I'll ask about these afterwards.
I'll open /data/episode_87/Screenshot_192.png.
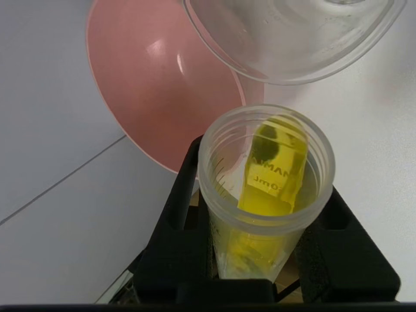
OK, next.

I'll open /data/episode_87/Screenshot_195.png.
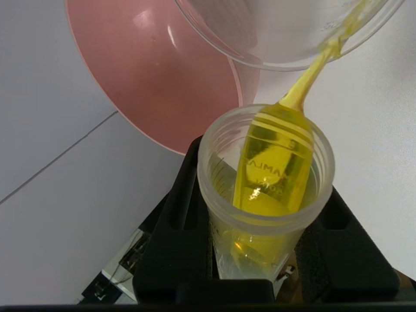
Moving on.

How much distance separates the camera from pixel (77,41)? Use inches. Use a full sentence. The depth of pixel (77,41) is 8.6 inches.
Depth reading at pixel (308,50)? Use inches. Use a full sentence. The camera sees pixel (308,50) at a depth of 7.8 inches.
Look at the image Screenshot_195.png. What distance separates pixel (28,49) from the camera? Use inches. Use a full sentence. Pixel (28,49) is at a depth of 10.2 inches.
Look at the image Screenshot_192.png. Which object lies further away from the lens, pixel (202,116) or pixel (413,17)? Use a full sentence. From the camera's viewpoint, the farther of pixel (202,116) and pixel (413,17) is pixel (202,116).
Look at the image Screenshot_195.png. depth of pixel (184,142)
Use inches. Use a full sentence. The distance between the lens and pixel (184,142) is 9.6 inches.
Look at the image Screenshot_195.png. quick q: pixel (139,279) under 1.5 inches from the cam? no
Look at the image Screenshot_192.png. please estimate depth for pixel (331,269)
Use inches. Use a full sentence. Pixel (331,269) lies at roughly 2.6 inches from the camera.
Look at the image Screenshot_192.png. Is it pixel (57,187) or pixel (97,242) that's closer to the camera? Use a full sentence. The nearer to the camera, of pixel (57,187) and pixel (97,242), is pixel (57,187).
